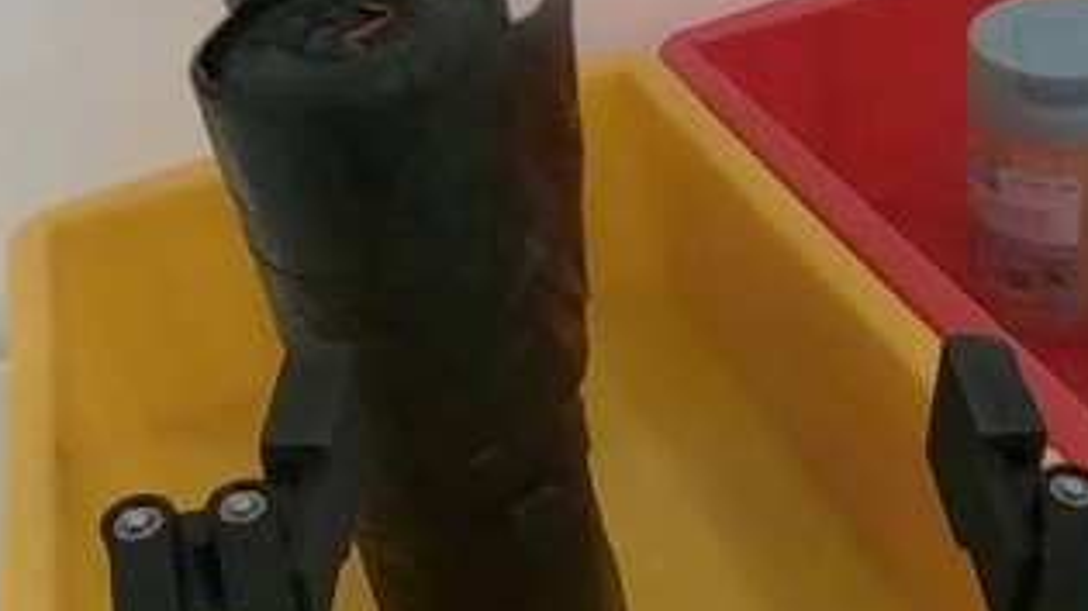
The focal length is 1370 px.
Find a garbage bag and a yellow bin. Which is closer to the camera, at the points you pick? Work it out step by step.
Garbage bag: at (412, 343), depth ≈ 19.3 cm
Yellow bin: at (53, 547), depth ≈ 25.4 cm
Compare the depths: 19.3 < 25.4
Answer: garbage bag
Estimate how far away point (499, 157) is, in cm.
18.9
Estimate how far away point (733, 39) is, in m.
0.40
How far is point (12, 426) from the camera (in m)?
0.29
